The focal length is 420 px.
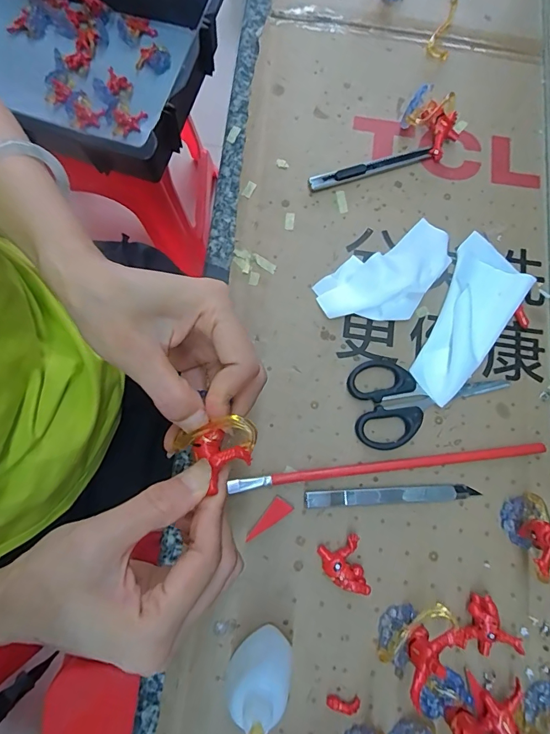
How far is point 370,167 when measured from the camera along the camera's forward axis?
361 millimetres

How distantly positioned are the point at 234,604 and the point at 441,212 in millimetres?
358

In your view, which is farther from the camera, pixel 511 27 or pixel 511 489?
pixel 511 27

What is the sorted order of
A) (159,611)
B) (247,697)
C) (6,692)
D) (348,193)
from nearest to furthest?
(159,611), (247,697), (348,193), (6,692)

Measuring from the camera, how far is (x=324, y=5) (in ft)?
1.30

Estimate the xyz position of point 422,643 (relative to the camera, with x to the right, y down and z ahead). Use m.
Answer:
(0.095, 0.178, 0.273)

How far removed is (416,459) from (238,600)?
0.17m

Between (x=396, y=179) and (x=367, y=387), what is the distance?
0.19m

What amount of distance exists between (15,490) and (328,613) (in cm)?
26.9

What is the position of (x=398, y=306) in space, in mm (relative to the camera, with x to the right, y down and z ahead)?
(100, -49, 332)

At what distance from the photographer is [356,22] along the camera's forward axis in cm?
39.2

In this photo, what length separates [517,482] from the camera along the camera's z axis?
0.32m

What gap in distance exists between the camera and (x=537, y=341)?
34.3cm

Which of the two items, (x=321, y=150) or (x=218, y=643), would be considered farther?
(x=321, y=150)

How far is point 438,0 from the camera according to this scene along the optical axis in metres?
0.40

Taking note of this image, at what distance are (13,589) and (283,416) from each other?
0.632 feet

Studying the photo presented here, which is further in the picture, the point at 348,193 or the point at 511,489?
the point at 348,193

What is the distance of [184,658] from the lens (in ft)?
0.99

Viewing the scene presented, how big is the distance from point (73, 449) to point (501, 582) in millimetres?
359

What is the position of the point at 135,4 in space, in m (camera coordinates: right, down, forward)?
(-0.229, -0.599, 0.671)

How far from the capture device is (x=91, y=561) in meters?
0.19

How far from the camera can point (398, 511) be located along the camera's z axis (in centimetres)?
31.8

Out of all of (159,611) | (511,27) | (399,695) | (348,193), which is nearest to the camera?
(159,611)
